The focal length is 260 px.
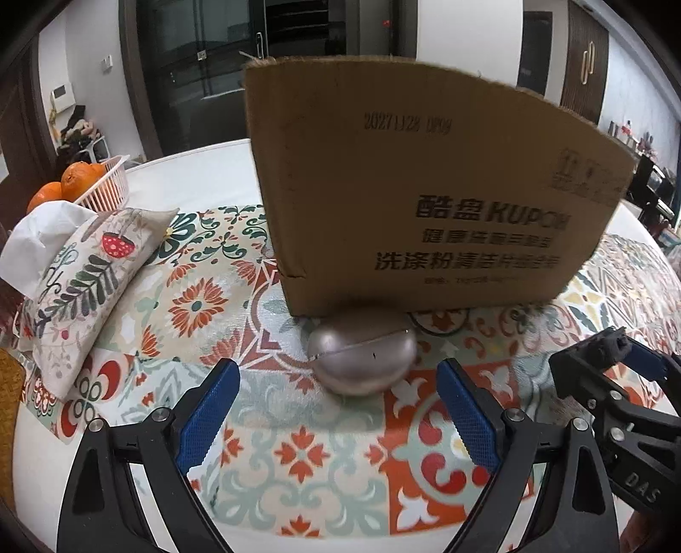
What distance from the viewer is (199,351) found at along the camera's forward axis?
159 millimetres

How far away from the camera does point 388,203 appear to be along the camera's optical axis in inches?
4.12

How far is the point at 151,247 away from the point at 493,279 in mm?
304

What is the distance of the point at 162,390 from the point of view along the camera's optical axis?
0.139 m

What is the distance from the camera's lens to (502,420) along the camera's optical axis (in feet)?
0.210

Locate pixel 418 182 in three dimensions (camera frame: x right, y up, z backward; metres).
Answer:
(0.033, 0.044, -0.097)

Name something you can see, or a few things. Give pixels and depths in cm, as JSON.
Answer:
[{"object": "cardboard box", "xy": [425, 187], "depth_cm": 9.8}]

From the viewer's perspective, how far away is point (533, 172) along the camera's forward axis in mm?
86

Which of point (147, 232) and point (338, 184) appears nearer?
point (338, 184)

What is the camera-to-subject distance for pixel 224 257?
0.221 meters

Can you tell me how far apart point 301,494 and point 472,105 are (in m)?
0.190

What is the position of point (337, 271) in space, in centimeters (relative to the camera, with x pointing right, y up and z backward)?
(0.0, 0.9, -13.8)

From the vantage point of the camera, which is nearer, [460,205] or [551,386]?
[460,205]

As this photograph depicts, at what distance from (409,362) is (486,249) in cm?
7.6

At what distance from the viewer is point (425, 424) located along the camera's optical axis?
0.128m

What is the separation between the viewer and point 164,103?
3.266ft

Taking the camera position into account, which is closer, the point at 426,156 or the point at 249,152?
the point at 426,156

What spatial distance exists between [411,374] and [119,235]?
27.1cm
